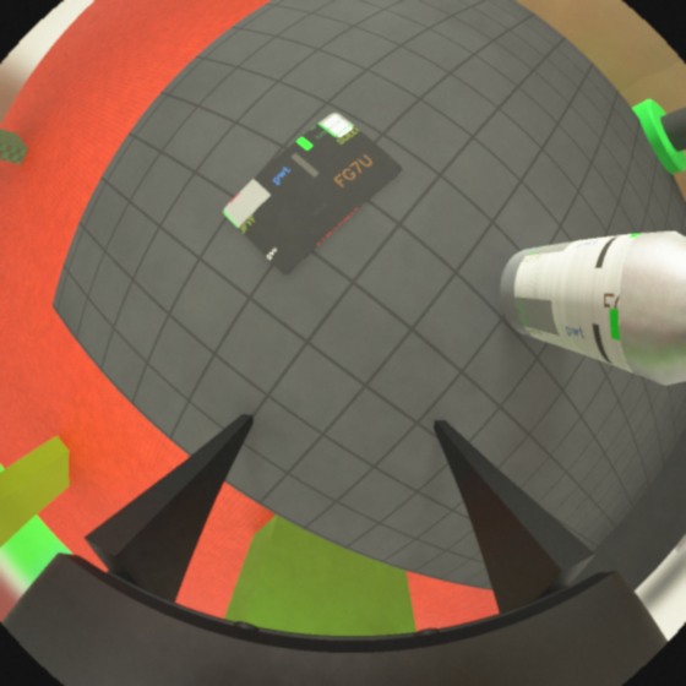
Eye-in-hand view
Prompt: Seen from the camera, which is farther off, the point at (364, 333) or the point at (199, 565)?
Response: the point at (199, 565)

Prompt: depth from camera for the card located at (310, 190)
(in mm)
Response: 127 millimeters

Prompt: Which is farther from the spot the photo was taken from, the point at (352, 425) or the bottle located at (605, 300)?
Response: the point at (352, 425)

